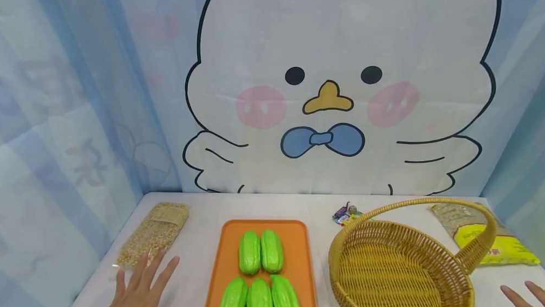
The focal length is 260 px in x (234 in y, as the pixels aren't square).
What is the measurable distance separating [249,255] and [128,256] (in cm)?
27.6

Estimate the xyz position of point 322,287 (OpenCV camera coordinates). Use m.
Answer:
(0.104, 0.309, 0.537)

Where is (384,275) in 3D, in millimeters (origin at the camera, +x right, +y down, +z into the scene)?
(241, 292, 560)

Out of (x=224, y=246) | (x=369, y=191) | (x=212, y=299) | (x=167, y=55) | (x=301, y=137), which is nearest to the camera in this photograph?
(x=212, y=299)

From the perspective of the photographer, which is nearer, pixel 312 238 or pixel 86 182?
pixel 86 182

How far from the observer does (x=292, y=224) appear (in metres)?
0.67

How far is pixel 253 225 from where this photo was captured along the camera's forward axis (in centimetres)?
67.6

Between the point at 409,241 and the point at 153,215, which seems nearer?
the point at 409,241

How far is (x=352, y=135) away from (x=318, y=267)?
362mm

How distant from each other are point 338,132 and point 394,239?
1.024ft

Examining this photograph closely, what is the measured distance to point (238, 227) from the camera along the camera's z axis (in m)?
0.67

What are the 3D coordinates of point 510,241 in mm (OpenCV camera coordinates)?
(523, 215, 581)

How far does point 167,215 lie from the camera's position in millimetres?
677

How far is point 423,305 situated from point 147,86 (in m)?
0.76

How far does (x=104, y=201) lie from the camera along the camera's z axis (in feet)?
1.95

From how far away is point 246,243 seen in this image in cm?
58.4

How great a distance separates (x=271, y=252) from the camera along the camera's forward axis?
0.56 m

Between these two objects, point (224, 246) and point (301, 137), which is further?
point (301, 137)

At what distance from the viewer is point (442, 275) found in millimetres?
536

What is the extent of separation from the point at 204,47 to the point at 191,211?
46.5cm

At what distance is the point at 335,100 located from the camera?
638mm

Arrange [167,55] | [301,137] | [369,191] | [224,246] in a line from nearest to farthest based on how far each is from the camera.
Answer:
[167,55], [224,246], [301,137], [369,191]

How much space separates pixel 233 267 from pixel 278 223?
0.17m
